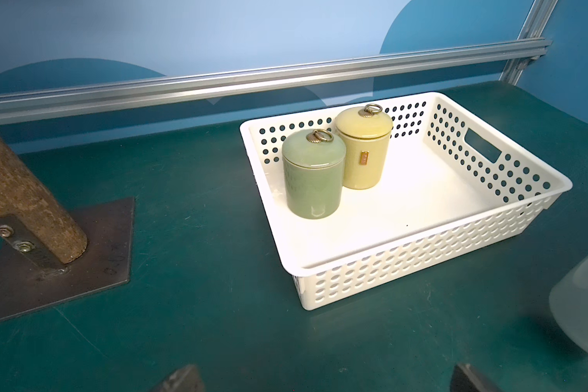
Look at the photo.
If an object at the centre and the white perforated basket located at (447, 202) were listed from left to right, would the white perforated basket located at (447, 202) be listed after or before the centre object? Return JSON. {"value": "after"}
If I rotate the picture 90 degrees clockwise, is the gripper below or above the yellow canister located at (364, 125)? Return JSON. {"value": "above"}
